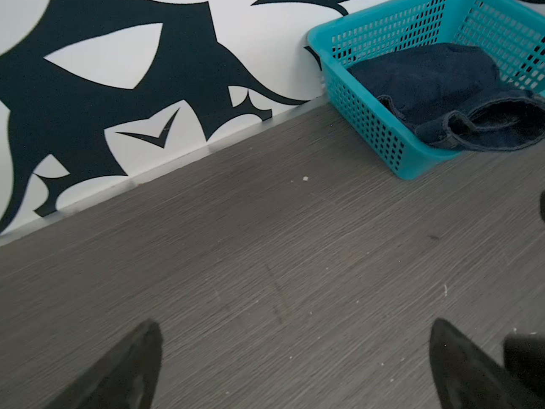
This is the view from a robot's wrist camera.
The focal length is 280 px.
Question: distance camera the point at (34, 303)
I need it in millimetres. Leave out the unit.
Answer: 345

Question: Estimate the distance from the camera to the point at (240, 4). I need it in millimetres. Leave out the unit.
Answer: 338

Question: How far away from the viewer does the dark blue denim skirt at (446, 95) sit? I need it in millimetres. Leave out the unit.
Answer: 392

